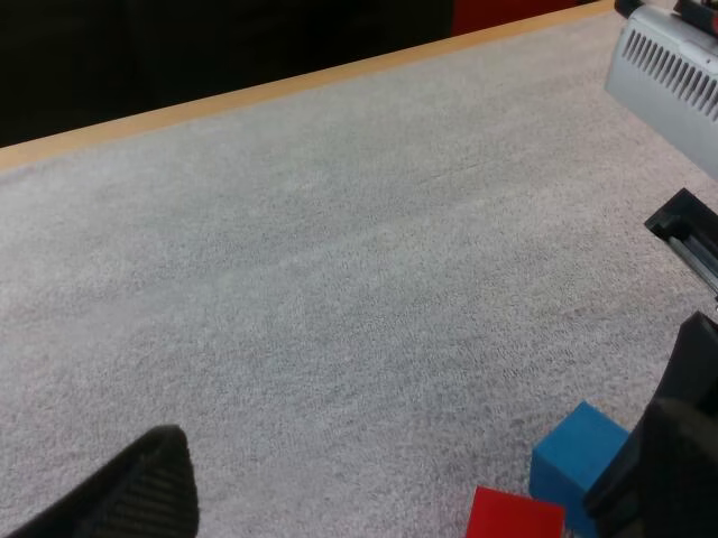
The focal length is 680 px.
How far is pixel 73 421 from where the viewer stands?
41.1 cm

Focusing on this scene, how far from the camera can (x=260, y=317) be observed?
460 millimetres

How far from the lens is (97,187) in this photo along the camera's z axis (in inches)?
24.06

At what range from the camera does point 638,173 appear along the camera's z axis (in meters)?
0.485

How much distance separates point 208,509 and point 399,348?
14.2 centimetres

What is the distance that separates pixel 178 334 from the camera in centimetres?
45.8

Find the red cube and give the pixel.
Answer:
(515, 519)

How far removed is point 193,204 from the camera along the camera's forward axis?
0.575 meters

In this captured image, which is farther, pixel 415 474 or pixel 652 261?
pixel 652 261

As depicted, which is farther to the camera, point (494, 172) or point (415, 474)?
point (494, 172)

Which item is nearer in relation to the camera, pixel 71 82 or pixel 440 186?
pixel 440 186

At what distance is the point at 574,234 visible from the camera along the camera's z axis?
456mm

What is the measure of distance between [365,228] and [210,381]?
0.541 feet

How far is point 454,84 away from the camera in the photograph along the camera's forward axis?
0.638 metres

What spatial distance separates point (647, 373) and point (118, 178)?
476mm

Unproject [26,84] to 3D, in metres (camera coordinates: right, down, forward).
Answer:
(-0.353, -0.200, 0.701)

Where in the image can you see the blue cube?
(578, 450)

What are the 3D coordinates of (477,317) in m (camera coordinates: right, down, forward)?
(0.065, 0.023, 0.425)

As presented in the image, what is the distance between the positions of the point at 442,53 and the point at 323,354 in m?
0.396
